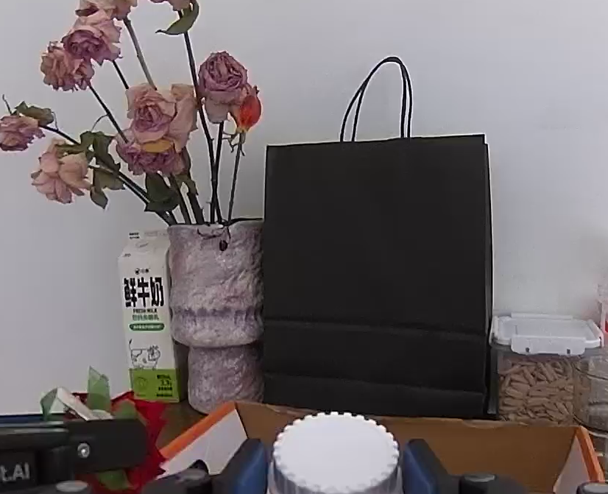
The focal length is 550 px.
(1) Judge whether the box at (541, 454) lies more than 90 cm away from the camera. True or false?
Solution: False.
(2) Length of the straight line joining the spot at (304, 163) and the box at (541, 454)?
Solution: About 38.8 cm.
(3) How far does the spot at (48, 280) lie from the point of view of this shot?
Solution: About 91.6 cm.
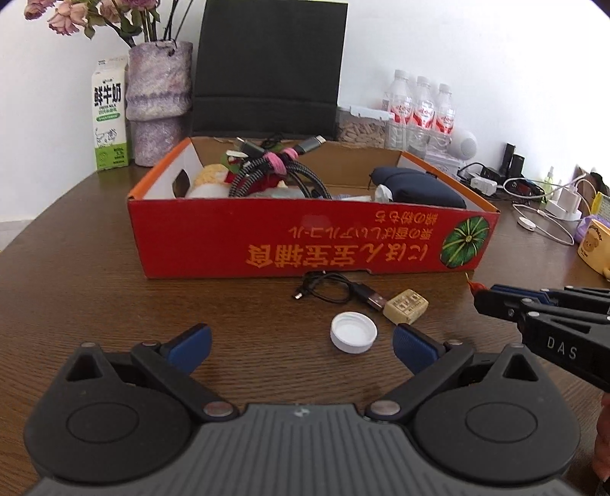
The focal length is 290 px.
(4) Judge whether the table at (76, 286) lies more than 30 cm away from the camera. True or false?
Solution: False.
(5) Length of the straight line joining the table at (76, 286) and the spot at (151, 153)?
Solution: About 35.5 cm.
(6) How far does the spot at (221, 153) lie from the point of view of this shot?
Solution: About 37.4 cm.
